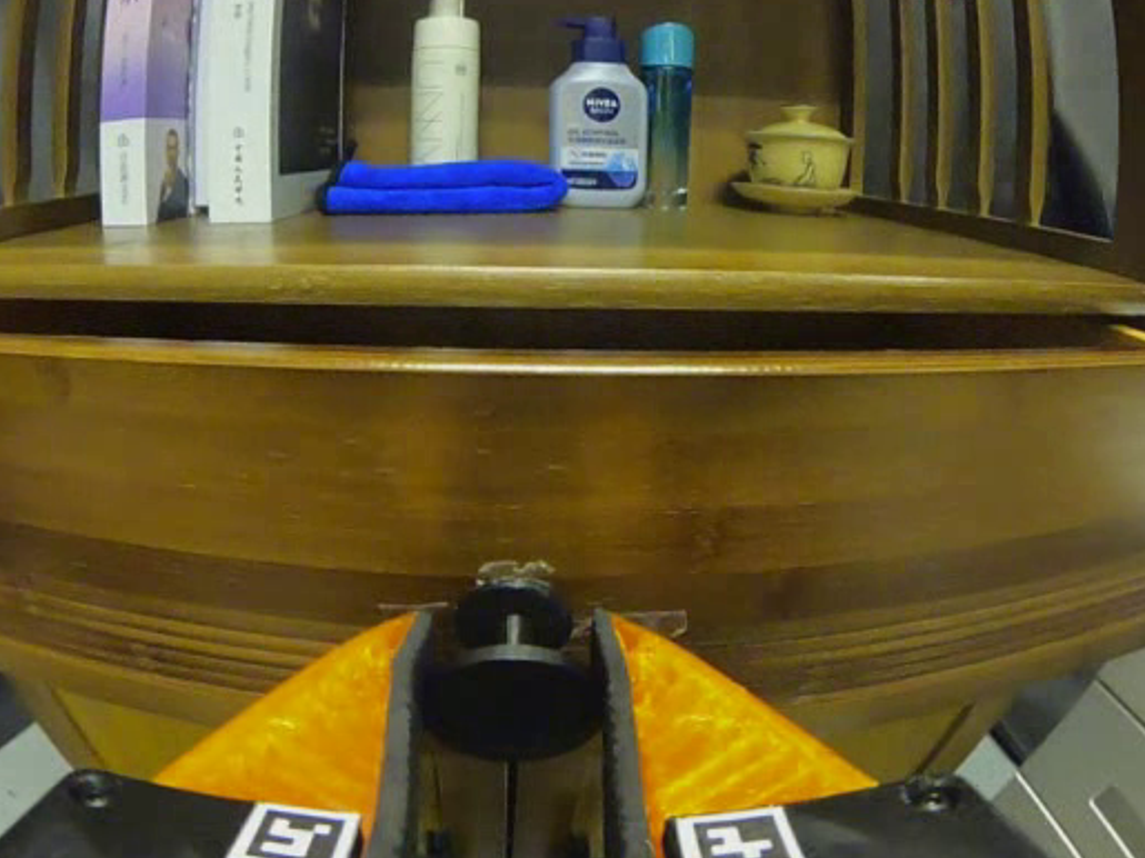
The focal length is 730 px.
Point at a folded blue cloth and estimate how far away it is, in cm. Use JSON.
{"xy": [443, 185], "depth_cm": 38.5}
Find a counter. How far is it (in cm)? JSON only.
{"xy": [514, 267], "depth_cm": 21.8}
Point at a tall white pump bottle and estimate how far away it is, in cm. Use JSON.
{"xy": [443, 63], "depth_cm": 41.9}
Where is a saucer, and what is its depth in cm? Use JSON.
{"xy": [794, 198], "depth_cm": 44.1}
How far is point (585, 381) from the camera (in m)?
0.14
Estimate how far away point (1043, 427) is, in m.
0.15
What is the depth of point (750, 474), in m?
0.15
